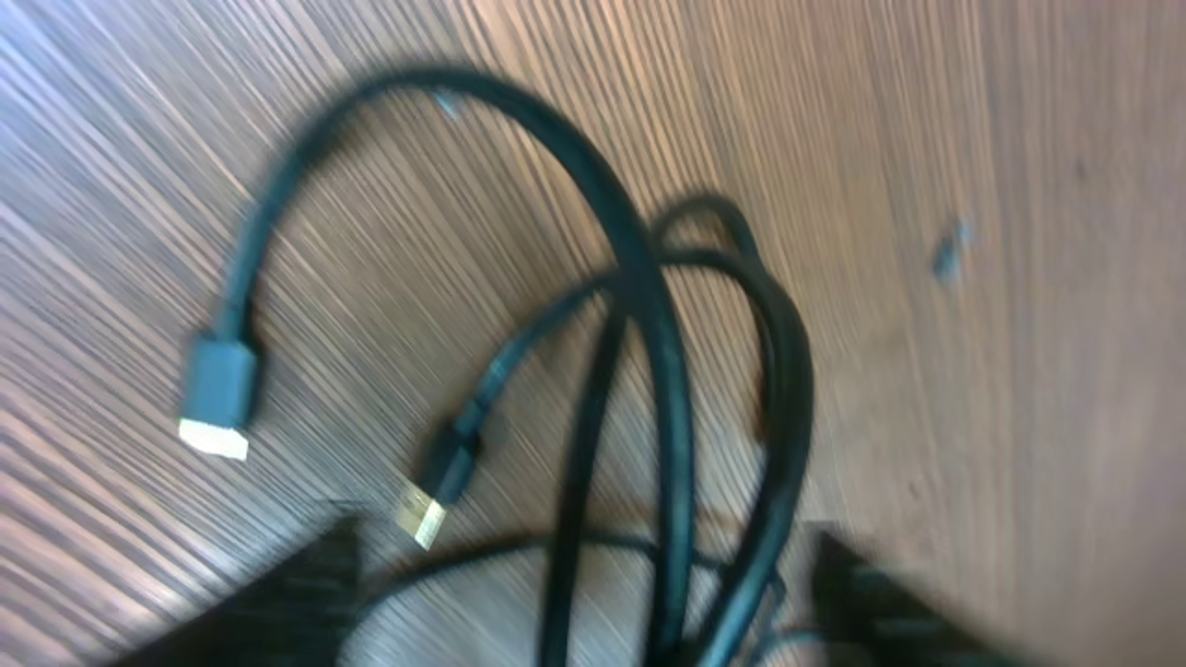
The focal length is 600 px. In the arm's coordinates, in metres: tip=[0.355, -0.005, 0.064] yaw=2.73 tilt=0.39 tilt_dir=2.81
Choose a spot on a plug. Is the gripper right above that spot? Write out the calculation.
Plug: pixel (225, 393)
Going straight down, the gripper lands at: (482, 348)
Offset right in the image: about -0.060 m
Offset up in the image: about 0.001 m
Image right, in the arm's axes = (cos(yaw), sin(yaw)) = (cos(2.73), sin(2.73)) = (-0.916, 0.400)
Image up, in the arm's axes = (-sin(yaw), cos(yaw)) = (-0.400, -0.916)
Move = offset right * image right + offset up * image up = -0.060 * (-0.916, 0.400) + 0.001 * (-0.400, -0.916) = (0.055, -0.025) m
New position = tip + move = (0.355, -0.005) + (0.055, -0.025) = (0.410, -0.030) m
Length of the move = sqrt(0.055^2 + (-0.025)^2) = 0.060 m
Lined up (within 0.02 m)? 0.060 >= 0.02, so no
